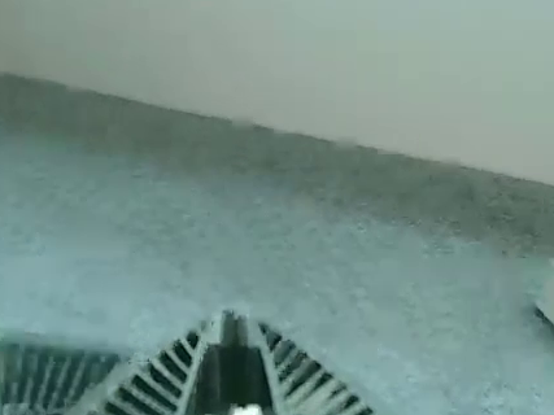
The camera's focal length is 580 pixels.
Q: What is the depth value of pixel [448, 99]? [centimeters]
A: around 55.1 cm
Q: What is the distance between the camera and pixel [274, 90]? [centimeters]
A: around 61.2 cm
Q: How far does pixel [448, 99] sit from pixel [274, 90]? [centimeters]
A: around 17.6 cm
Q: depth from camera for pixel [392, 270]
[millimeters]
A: around 436 mm
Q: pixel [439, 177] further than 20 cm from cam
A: yes
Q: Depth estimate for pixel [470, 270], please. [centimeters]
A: around 44.0 cm
